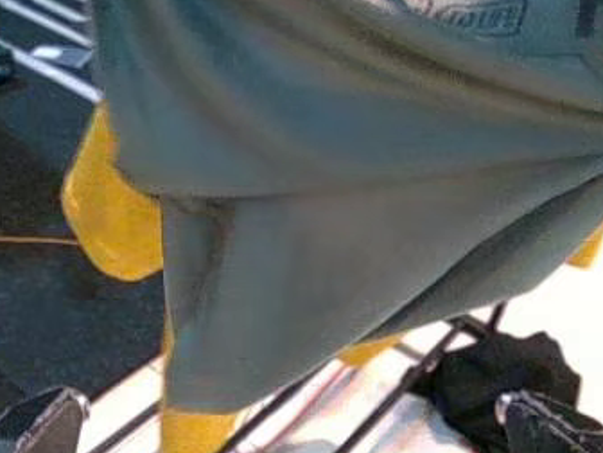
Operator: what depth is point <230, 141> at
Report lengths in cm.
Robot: 31.3 cm.
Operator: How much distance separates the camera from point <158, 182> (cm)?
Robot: 33.7 cm.
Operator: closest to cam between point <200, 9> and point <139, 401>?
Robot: Point <200, 9>.
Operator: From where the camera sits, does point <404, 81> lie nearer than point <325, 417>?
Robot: Yes.
